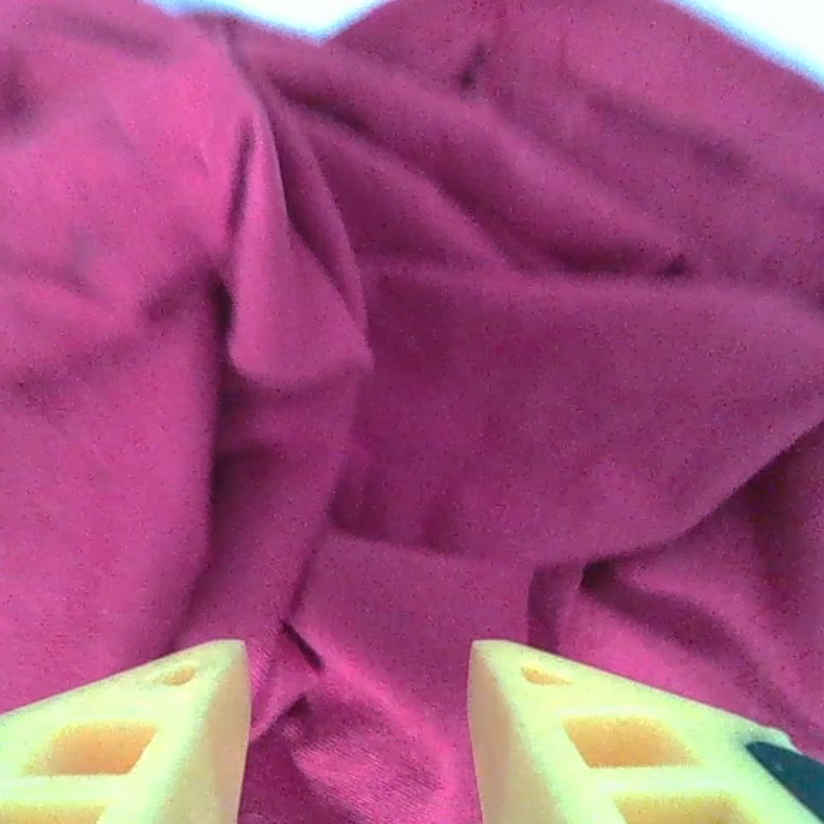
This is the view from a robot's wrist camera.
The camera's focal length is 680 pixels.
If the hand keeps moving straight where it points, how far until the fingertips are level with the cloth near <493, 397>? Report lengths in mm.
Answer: 69
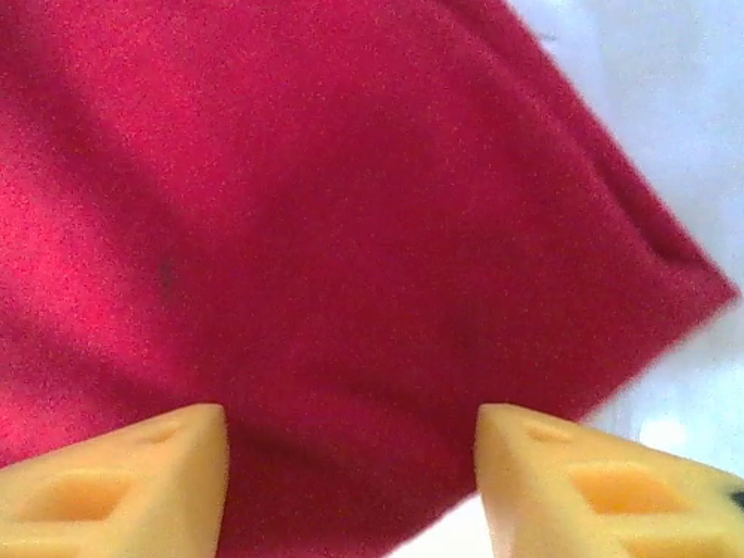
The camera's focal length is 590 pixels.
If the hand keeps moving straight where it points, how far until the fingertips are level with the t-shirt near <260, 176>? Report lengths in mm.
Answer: 28
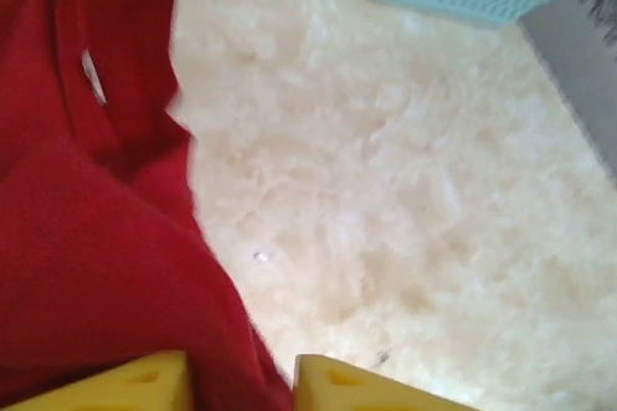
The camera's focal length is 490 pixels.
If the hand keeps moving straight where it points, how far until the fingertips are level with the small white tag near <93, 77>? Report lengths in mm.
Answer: 188
